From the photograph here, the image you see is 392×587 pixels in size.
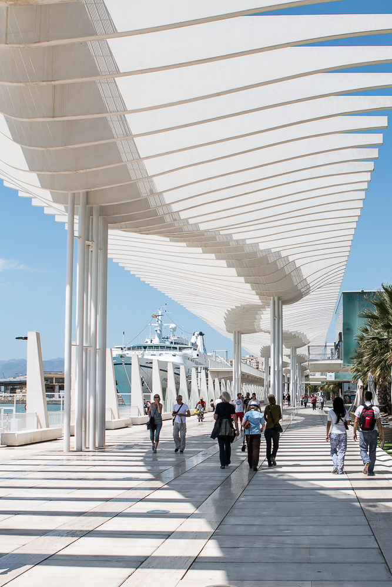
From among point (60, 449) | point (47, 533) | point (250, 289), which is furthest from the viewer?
point (250, 289)

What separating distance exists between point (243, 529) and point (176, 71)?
8342mm

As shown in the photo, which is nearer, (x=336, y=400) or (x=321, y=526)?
(x=321, y=526)

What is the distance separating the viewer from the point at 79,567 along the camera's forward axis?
4891mm

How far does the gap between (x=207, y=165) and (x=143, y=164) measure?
1793mm

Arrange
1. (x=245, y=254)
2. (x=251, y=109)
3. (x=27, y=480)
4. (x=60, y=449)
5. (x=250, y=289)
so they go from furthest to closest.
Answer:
(x=250, y=289) → (x=245, y=254) → (x=60, y=449) → (x=251, y=109) → (x=27, y=480)

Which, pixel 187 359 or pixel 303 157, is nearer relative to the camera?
pixel 303 157

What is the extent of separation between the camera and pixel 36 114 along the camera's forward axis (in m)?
11.3

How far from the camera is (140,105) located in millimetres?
11281

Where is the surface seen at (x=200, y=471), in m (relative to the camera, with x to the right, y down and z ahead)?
(0.08, 3.38, 10.92)

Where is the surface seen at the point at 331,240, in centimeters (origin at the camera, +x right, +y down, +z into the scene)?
(570, -223, 2414)

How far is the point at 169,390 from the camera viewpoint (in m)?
31.8

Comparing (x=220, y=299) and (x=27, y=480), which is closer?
(x=27, y=480)

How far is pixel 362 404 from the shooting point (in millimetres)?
10203

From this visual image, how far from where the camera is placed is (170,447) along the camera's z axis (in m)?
15.5

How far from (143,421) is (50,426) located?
27.3 feet

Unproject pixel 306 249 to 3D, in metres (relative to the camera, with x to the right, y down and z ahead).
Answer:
(4.89, -1.94, 25.41)

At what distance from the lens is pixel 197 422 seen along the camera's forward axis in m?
29.2

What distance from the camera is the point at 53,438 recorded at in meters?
16.9

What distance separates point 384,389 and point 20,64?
75.9ft

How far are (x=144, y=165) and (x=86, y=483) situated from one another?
8.29 m

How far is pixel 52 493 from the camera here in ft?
27.7

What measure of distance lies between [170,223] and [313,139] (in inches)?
248
